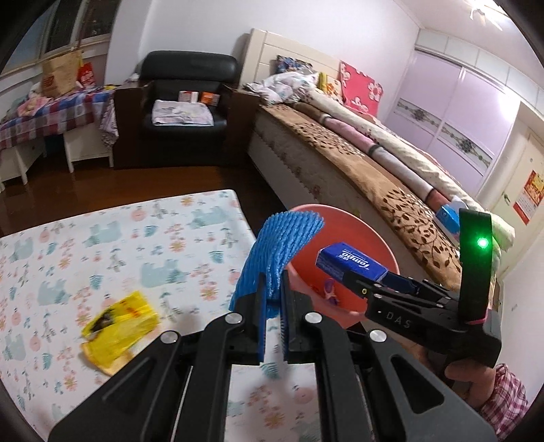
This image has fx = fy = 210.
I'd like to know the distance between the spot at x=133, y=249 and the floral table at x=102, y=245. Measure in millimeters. roughly 52 mm
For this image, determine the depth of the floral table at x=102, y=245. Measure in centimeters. roughly 22.3 cm
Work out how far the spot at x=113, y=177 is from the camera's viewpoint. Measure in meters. roughly 1.005 m
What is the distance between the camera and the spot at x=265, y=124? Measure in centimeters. roughly 115.9 cm
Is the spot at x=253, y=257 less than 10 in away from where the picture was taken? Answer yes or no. yes
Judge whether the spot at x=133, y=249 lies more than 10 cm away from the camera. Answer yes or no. yes
